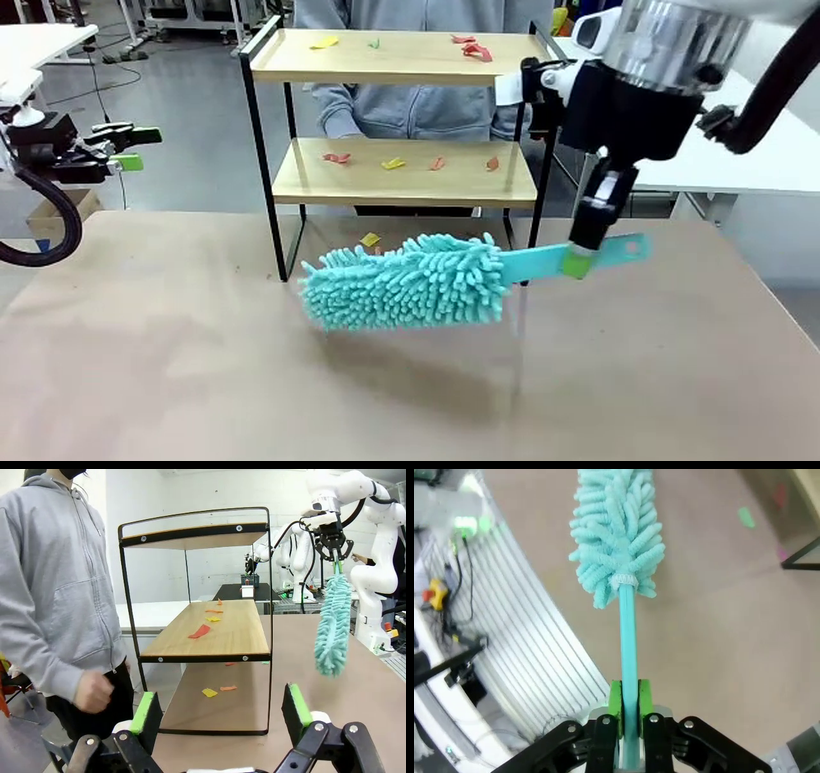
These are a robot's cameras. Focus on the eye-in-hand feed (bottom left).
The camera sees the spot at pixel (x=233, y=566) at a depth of 342.7cm.
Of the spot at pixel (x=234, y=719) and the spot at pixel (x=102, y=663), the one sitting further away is the spot at pixel (x=102, y=663).
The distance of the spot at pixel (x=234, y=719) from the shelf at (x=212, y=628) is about 18.3cm.
